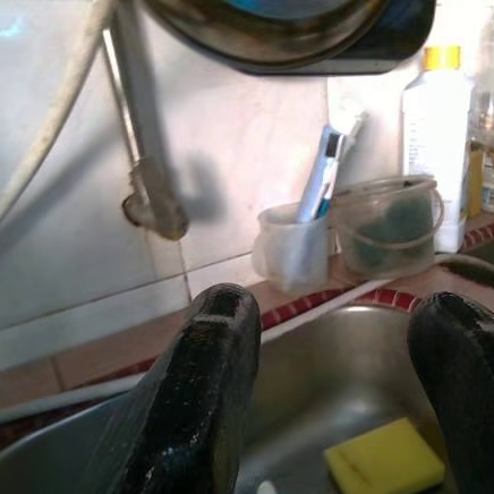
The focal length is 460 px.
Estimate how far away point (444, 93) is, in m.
0.486
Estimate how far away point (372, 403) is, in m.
0.496
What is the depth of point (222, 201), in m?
0.460
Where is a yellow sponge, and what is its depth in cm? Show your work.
Position in the image: (384, 465)
Endpoints: (339, 485), (429, 447)
Apparent span = √((429 − 339)² + (485 − 447)²) = 98 px
Actual span ≈ 9.6 cm
Depth = focal length × actual span / apparent span = 460 × 9.6 / 98 = 45.1 cm
